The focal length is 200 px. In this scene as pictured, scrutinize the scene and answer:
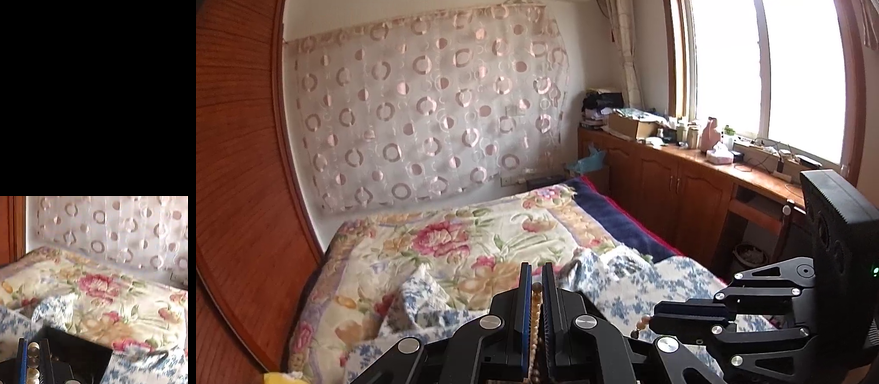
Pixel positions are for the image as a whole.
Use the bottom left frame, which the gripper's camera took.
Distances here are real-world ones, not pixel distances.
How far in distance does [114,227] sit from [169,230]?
22.91 inches

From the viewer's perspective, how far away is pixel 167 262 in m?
2.02

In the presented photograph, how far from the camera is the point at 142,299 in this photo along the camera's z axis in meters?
1.19

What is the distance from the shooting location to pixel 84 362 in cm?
33.1

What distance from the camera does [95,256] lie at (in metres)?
2.23

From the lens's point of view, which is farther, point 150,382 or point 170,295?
point 170,295

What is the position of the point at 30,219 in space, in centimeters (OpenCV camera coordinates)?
(-72.8, -86.1, 224.8)

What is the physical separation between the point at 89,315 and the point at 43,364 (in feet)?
2.79

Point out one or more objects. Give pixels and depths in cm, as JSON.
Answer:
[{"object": "black box", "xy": [77, 353], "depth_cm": 33.3}, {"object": "bed", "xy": [149, 304], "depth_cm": 115.3}]

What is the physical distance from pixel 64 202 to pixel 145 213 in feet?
2.86

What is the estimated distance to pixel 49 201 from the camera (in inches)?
82.49

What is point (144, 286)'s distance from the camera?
1.32 meters

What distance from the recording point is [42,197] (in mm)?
2090

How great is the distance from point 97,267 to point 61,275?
0.976ft

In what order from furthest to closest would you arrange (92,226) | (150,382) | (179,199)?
(92,226) → (179,199) → (150,382)

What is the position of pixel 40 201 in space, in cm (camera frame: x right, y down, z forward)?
(-55.9, -102.9, 211.9)

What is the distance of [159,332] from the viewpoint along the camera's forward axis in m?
0.93

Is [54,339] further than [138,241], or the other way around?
[138,241]
